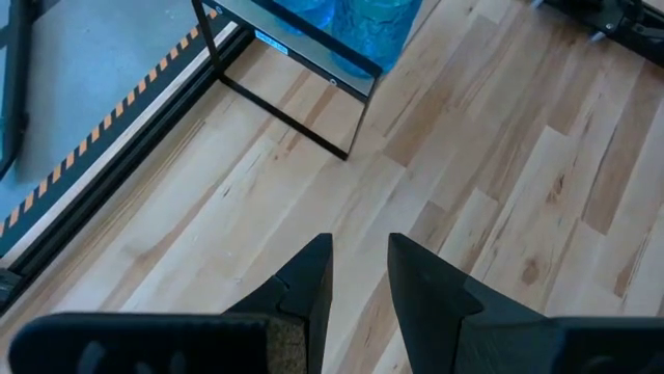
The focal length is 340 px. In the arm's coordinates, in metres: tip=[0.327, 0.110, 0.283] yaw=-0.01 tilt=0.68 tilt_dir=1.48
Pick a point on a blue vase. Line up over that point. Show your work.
Blue vase: pixel (371, 22)
Going straight down, the gripper lands at: (327, 289)
Offset right in the image ≈ 0.021 m
Offset up in the image ≈ 0.171 m
Image right, in the arm's axes = (cos(yaw), sin(yaw)) = (cos(-0.01), sin(-0.01)) = (1.000, -0.010)
Image up, in the arm's axes = (-sin(yaw), cos(yaw)) = (0.010, 1.000)
Move = offset right * image right + offset up * image up = 0.021 * (1.000, -0.010) + 0.171 * (0.010, 1.000) = (0.023, 0.171) m
Goal = tip + move = (0.327, 0.110) + (0.023, 0.171) = (0.350, 0.281) m
Distance to move = sqrt(0.023^2 + 0.171^2) = 0.173 m
Already lined up (within 0.02 m)? 0.173 >= 0.02, so no
